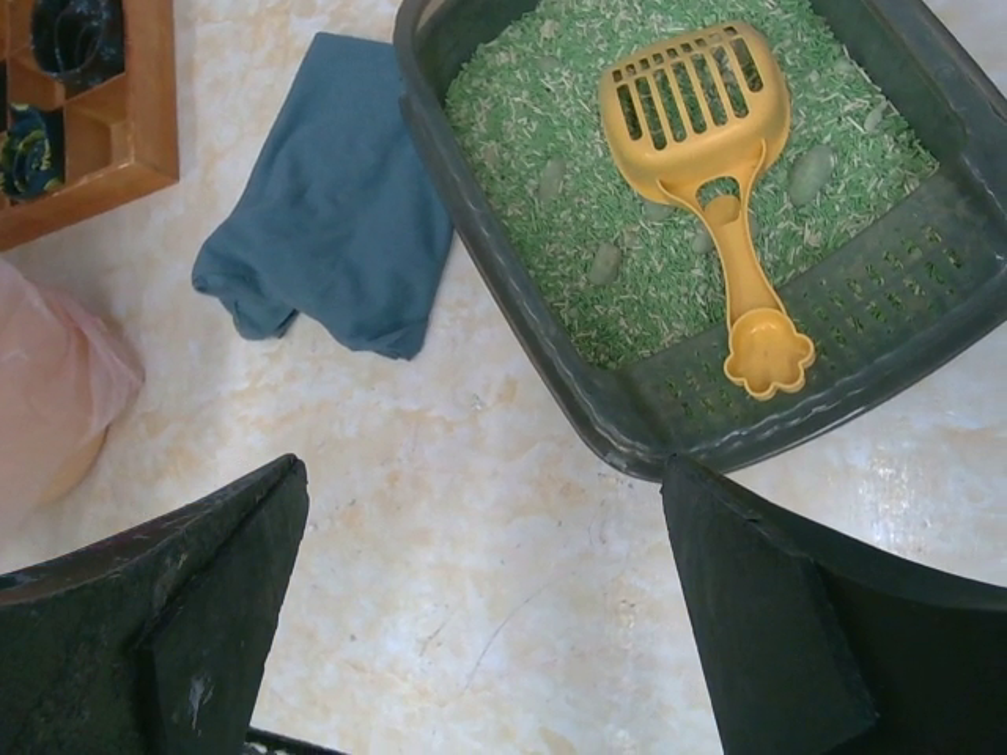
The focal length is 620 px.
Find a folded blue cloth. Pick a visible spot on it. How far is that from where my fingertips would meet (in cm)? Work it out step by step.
Where the fingertips would meet: at (487, 466), depth ≈ 14.9 cm
Folded blue cloth: at (331, 205), depth ≈ 47.3 cm
Forward = object depth - fingertip depth = 47.3 - 14.9 = 32.4 cm
Right of the fingertips ≈ -12.9 cm
Down from the fingertips ≈ -15.7 cm
Total distance = √(forward² + right² + down²) = √(32.4² + (-12.9)² + (-15.7)²) = 38.2 cm
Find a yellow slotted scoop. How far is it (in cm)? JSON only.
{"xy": [693, 110], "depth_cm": 35.8}
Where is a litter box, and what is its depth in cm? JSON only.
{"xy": [507, 276], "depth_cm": 34.9}
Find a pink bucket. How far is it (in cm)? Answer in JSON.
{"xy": [47, 394], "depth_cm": 46.6}
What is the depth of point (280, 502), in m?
0.13
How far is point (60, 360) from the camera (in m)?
0.46
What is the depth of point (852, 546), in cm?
9.0
